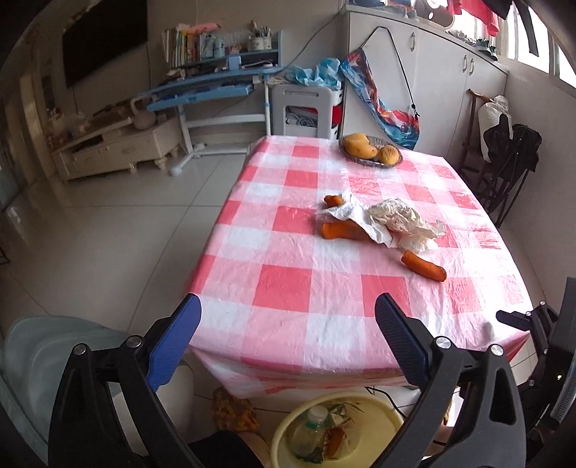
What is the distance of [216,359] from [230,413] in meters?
0.331

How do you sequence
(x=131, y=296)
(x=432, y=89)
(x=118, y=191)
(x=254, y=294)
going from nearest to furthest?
(x=254, y=294)
(x=131, y=296)
(x=432, y=89)
(x=118, y=191)

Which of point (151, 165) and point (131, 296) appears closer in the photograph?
point (131, 296)

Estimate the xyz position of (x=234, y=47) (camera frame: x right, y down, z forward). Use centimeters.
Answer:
(-30.4, -109.6, 92.8)

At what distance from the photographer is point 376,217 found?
25.9 centimetres

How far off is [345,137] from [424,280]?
33.7 centimetres

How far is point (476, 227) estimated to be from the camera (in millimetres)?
271

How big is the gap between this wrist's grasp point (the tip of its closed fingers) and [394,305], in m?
0.064

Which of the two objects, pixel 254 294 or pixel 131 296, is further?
pixel 131 296

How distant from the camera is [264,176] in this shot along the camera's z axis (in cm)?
36.0

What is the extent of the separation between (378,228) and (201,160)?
4.417ft

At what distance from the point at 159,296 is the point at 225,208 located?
1.811 ft

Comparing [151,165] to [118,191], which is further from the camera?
[151,165]

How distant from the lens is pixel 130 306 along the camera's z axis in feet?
2.008

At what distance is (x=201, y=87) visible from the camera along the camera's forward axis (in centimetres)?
83.1

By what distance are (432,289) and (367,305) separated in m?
0.086

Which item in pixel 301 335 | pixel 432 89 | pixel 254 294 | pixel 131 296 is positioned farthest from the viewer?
pixel 432 89

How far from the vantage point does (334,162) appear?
1.315ft

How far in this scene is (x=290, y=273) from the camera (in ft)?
0.746

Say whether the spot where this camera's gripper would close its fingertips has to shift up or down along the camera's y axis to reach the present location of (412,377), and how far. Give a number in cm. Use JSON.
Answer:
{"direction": "down", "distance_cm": 2.0}

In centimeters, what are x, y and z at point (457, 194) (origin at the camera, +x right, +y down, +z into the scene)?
(33.6, -7.9, 33.7)

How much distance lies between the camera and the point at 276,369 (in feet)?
0.544

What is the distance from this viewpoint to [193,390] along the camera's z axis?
423 mm

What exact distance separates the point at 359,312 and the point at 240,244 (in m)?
0.151

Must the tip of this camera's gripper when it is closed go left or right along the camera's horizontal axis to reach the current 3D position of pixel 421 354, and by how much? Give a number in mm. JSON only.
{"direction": "right", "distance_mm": 49}

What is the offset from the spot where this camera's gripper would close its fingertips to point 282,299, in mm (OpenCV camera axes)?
(-4, 27, 75)

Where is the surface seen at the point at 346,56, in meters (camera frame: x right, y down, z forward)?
(0.304, -0.907, 0.828)
